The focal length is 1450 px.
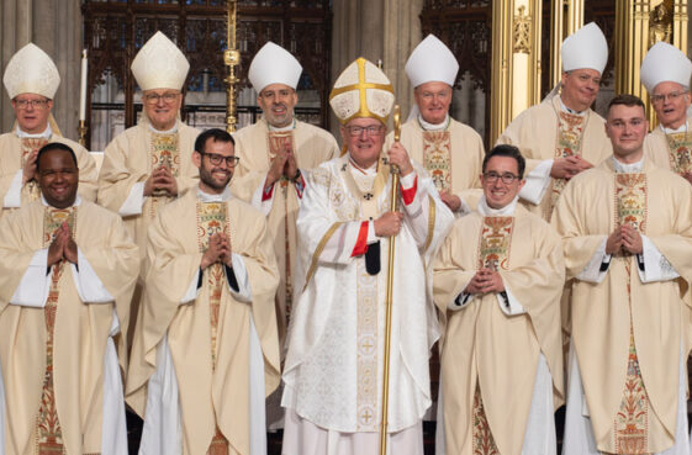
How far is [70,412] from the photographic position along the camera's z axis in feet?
21.1

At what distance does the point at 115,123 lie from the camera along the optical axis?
24.3 metres

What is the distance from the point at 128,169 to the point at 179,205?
39.0 inches

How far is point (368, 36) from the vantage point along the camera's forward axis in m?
16.0

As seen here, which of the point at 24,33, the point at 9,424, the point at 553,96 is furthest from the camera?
the point at 24,33

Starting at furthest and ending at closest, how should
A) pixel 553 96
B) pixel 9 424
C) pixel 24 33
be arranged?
pixel 24 33
pixel 553 96
pixel 9 424

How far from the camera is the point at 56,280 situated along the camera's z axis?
21.4 ft

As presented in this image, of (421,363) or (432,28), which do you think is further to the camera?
(432,28)

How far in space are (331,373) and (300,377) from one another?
0.16 metres

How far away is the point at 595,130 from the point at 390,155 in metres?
1.81

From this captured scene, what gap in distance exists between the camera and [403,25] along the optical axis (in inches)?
627

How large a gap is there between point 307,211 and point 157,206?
45.4 inches

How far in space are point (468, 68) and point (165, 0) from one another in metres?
4.86

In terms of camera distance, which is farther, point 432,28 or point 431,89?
point 432,28

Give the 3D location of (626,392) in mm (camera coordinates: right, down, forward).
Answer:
(1281, 756, 6596)

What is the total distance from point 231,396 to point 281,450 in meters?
0.75

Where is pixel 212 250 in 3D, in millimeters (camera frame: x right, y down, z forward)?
(-596, 105, 6513)

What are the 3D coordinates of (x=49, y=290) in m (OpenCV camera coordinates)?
(-1.32, 0.28, 6.50)

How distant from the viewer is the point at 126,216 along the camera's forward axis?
7562mm

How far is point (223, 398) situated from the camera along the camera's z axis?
6.56m

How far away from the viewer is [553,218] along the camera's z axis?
6874 mm

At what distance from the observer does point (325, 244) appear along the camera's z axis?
6575 millimetres
